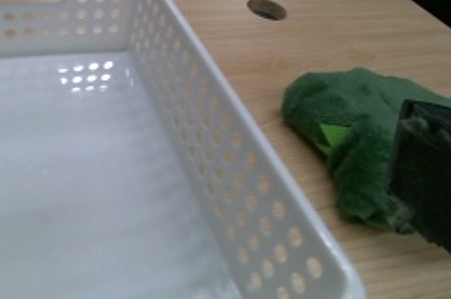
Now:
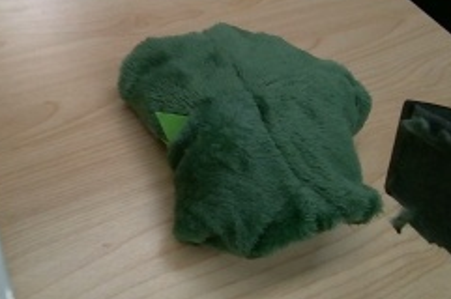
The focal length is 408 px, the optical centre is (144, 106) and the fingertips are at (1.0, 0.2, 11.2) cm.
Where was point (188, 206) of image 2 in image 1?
[356, 189]
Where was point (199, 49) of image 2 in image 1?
[350, 82]
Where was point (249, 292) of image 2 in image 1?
[402, 265]
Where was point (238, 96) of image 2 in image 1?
[388, 114]
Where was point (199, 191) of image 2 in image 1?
[365, 178]
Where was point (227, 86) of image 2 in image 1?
[378, 108]
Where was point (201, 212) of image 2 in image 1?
[369, 192]
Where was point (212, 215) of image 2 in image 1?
[379, 195]
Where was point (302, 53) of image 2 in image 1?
[430, 92]
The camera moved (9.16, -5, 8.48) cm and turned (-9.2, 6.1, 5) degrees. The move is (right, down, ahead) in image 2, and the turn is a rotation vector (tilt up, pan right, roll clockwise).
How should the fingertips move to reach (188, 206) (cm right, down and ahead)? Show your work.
Match in image 1: (356, 189)
Lens distortion: small
With the camera's turn undone = (356, 189) rotated by (9.2, -6.1, -5) degrees = (304, 104)
Disparity in x = 304 - 188 = 116 px
Pixels from centre = 304 - 144 = 160 px
Depth = (focal length * move right - pixels from centre * move ahead) / disparity = (408 * 9.16 - 160 * 8.48) / 116 = (3737.28 - 1356.8) / 116 = 2380.48 / 116 = 20.5 cm
Right of the camera = (x - centre x) * depth / focal length = (188 - 144) * 20.5 / 408 = 2.2 cm
Down from the camera = (y - centre y) * depth / focal length = (206 - 106) * 20.5 / 408 = 5.0 cm
Offset = (right, down, depth) - fingertips = (2.2, 5.0, 20.5) - (1.0, 0.2, 11.2) = (1.2, 4.8, 9.3) cm
Is that point where the fingertips would close? no
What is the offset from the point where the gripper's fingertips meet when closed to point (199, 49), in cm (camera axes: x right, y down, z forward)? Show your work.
Match in image 1: (350, 82)
Lens distortion: small
With the camera's turn undone = (350, 82) rotated by (9.2, -6.1, -5) degrees = (297, 2)
Disparity in x = 297 - 199 = 98 px
Pixels from centre = 297 - 144 = 153 px
Depth = (focal length * move right - pixels from centre * move ahead) / disparity = (408 * 9.16 - 153 * 8.48) / 98 = (3737.28 - 1297.44) / 98 = 2439.84 / 98 = 24.9 cm
Right of the camera = (x - centre x) * depth / focal length = (199 - 144) * 24.9 / 408 = 3.4 cm
Down from the camera = (y - centre y) * depth / focal length = (49 - 106) * 24.9 / 408 = -3.5 cm
Offset = (right, down, depth) - fingertips = (3.4, -3.5, 24.9) - (1.0, 0.2, 11.2) = (2.4, -3.7, 13.7) cm
Is that point where the fingertips would close? no
